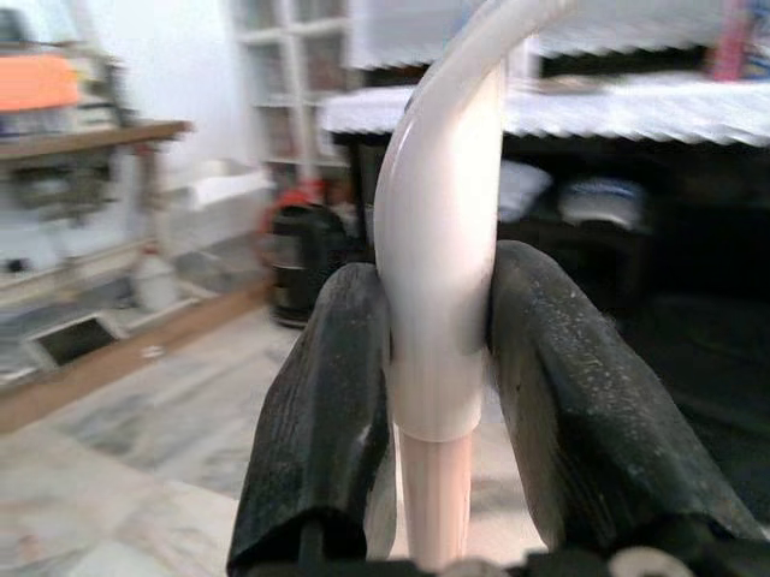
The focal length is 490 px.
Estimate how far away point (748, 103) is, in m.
0.994
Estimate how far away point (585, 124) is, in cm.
116.8
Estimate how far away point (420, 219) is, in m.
0.080
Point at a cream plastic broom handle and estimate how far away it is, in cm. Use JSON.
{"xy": [439, 174], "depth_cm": 7.6}
